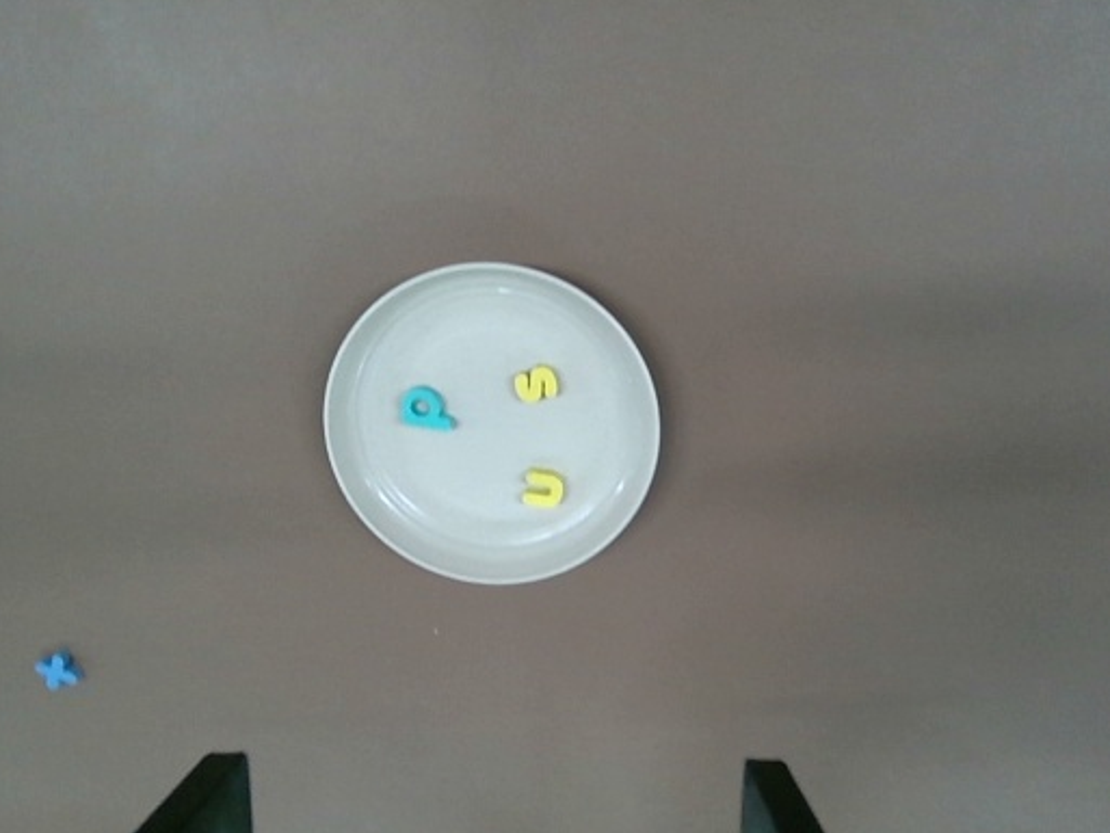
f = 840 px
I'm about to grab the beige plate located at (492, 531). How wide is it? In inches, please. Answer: Looks like 7.9 in.
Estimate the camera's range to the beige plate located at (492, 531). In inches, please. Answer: Estimated at 21.2 in.
